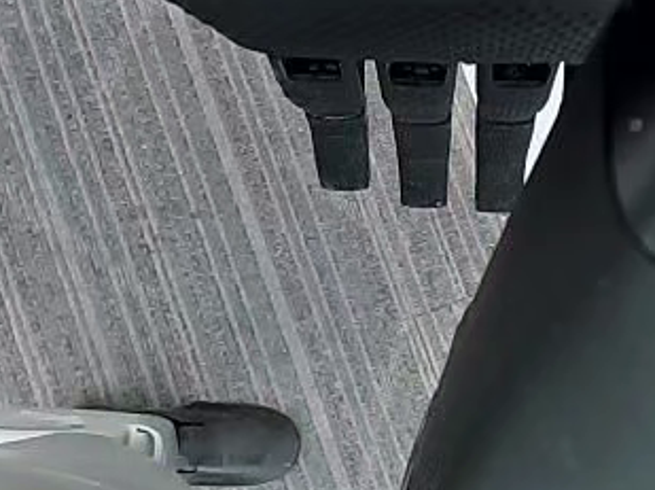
[request] From this vantage point, how far off is point x=397, y=315? Answer in a sentence.
[reply] From where the picture was taken, point x=397, y=315 is about 672mm away.
[request] Checking: how far is point x=511, y=376 from point x=54, y=1? Answer in a sentence.
[reply] Taking depth into account, point x=511, y=376 and point x=54, y=1 are 750mm apart.
[request] Point x=384, y=47 farther than point x=511, y=376 by? Answer in a sentence.
[reply] The range offset of point x=384, y=47 beyond point x=511, y=376 is 25mm.
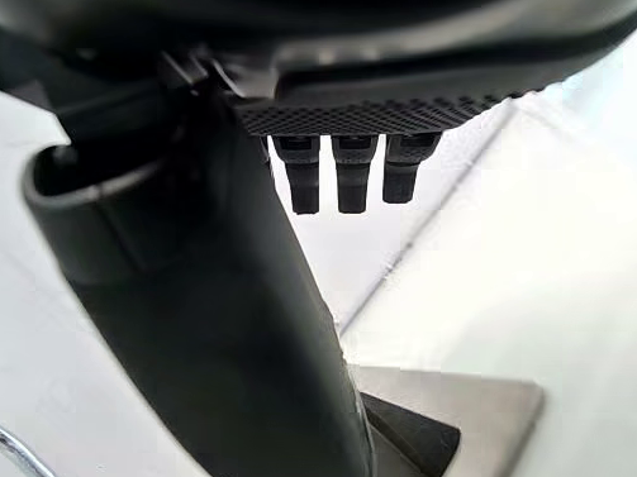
[request] From this vantage point, how far off is point x=85, y=408? Answer in a sentence.
[reply] From where the picture was taken, point x=85, y=408 is about 514mm away.
[request] Checking: how far is point x=536, y=382 from point x=85, y=408? Answer in a sentence.
[reply] Taking depth into account, point x=536, y=382 and point x=85, y=408 are 565mm apart.
[request] Point x=536, y=382 farther than point x=260, y=127 by? Answer in a sentence.
[reply] The range offset of point x=536, y=382 beyond point x=260, y=127 is 69mm.
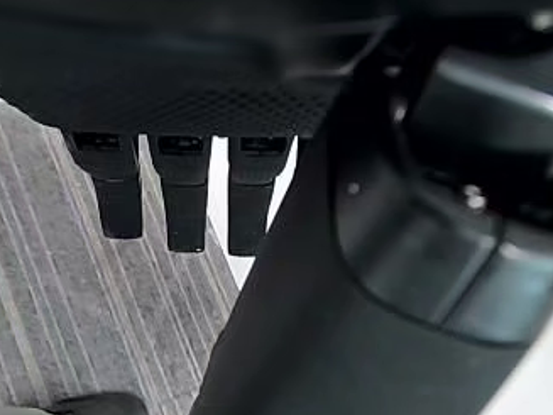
[request] From this vantage point, how far off is point x=134, y=351? Answer in a sentence.
[reply] From where the picture was taken, point x=134, y=351 is about 619mm away.
[request] Checking: how far is point x=284, y=85 from point x=38, y=92? Answer in a sentence.
[reply] Taking depth into account, point x=284, y=85 and point x=38, y=92 are 34mm apart.
[request] Point x=75, y=231 farther than point x=284, y=85 by? Answer in a sentence.
[reply] The range offset of point x=75, y=231 beyond point x=284, y=85 is 588mm.
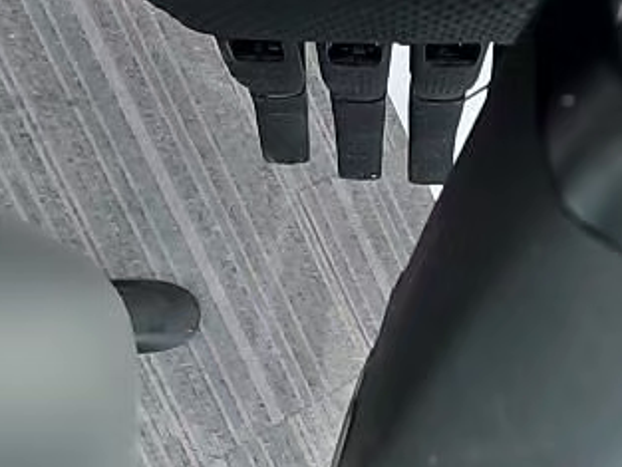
[request] From this vantage point, how far off is point x=289, y=265? Answer in a sentence.
[reply] From where the picture was taken, point x=289, y=265 is about 675mm away.
[request] Checking: how far is point x=150, y=364 from point x=293, y=420? Answer in a sentence.
[reply] Taking depth into account, point x=150, y=364 and point x=293, y=420 are 160mm apart.
[request] Point x=293, y=420 farther than point x=477, y=410 by? Answer in a sentence.
[reply] The range offset of point x=293, y=420 beyond point x=477, y=410 is 595mm.
